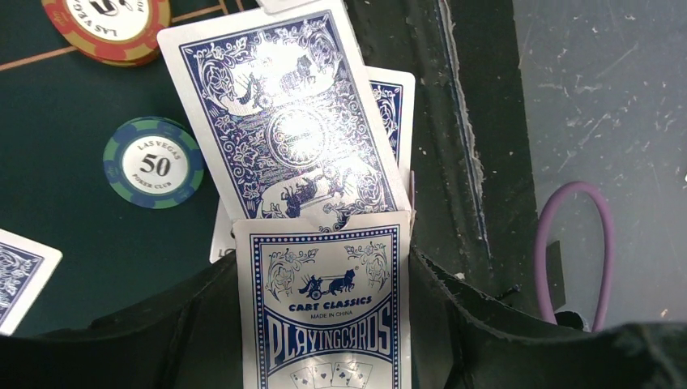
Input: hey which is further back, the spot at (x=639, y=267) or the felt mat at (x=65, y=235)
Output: spot at (x=639, y=267)
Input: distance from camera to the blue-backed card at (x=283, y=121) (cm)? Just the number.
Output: 11.7
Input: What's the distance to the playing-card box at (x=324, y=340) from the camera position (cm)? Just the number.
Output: 12.2
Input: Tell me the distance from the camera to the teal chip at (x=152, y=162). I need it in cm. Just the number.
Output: 15.2
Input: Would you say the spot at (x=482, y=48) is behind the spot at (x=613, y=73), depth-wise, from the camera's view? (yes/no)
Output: no
